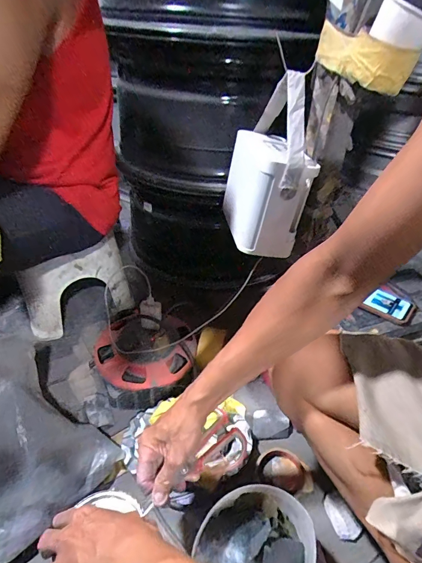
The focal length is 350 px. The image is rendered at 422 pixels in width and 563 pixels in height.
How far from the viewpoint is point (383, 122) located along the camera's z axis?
3.544 feet

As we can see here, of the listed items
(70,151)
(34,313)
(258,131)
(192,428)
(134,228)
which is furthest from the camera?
(134,228)

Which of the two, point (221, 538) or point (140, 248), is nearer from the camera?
point (221, 538)

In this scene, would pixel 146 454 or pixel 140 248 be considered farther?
pixel 140 248

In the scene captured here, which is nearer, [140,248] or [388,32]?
[388,32]

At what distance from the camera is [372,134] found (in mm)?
1097

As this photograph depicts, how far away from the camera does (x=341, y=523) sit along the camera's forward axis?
52.2 cm

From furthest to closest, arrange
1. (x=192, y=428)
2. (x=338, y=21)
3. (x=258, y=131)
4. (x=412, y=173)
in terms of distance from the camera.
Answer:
1. (x=258, y=131)
2. (x=338, y=21)
3. (x=192, y=428)
4. (x=412, y=173)

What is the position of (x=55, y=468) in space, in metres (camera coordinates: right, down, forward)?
(-0.228, 0.275, 0.506)

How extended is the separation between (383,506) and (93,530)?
30.8 centimetres

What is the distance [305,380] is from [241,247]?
0.248 meters

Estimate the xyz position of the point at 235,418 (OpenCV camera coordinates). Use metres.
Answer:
(0.046, 0.253, 0.627)

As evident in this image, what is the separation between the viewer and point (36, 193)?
543mm

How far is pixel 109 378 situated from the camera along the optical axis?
25.08 inches

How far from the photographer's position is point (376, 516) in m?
0.378

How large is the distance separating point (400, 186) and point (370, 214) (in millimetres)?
35

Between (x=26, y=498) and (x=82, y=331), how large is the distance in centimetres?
39.0

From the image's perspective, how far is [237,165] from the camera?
669 mm

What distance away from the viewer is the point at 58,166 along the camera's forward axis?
555mm

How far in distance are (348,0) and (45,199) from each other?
509mm

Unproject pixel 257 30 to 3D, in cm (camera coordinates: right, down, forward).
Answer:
(8.1, -43.2, 61.1)

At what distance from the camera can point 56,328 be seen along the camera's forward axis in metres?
0.802

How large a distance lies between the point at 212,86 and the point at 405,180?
0.511 m
